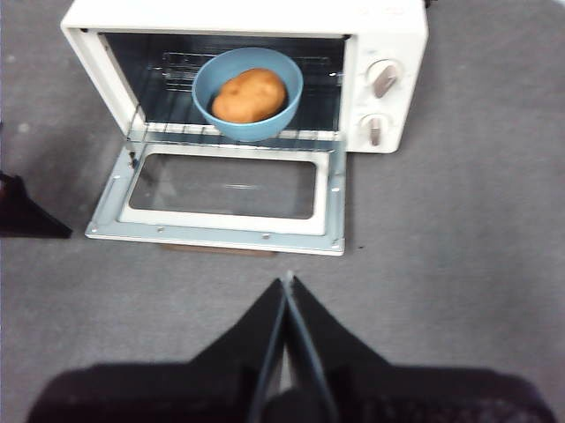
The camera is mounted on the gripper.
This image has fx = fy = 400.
As far as I can tell, pixel (x=514, y=156) is 537 millimetres from the camera.
Ranking pixel (x=459, y=352) and pixel (x=370, y=168) by depth, the farther comes out as pixel (x=370, y=168).
In this image, the depth of pixel (x=282, y=92) is roughly 454 millimetres.
Checking the cream-white oven near (x=388, y=36) against pixel (x=74, y=69), the farther from the camera turns out to be pixel (x=74, y=69).
The z-distance from the camera to the orange-brown potato near (x=249, y=96) is 424 millimetres.
Measured from the camera, pixel (x=74, y=121) is 598 millimetres away.
The camera's distance to pixel (x=52, y=15) comes out to 736 millimetres.
